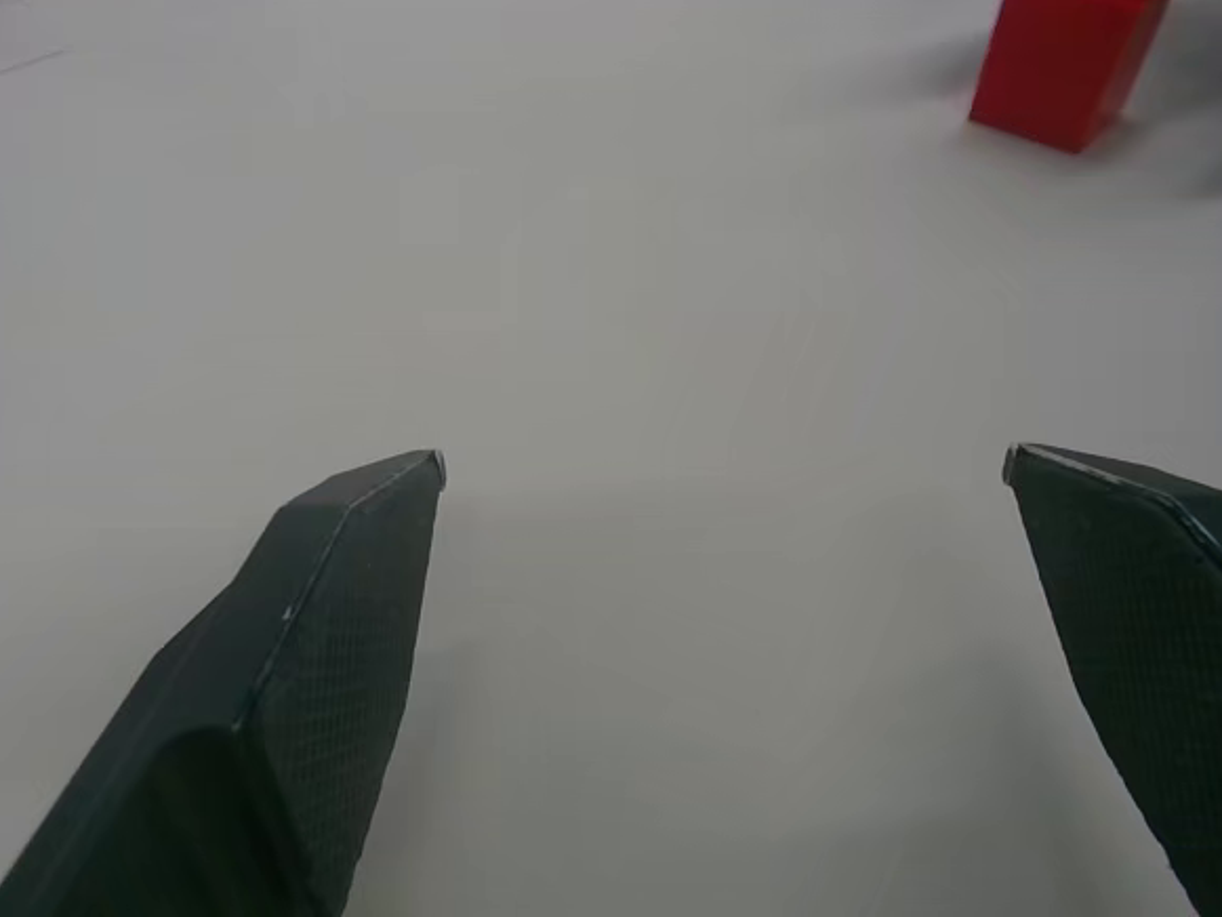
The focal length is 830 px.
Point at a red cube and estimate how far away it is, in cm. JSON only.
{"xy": [1082, 11], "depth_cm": 20.0}
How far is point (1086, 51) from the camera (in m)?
0.203
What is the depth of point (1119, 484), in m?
0.079
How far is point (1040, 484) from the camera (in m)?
0.093
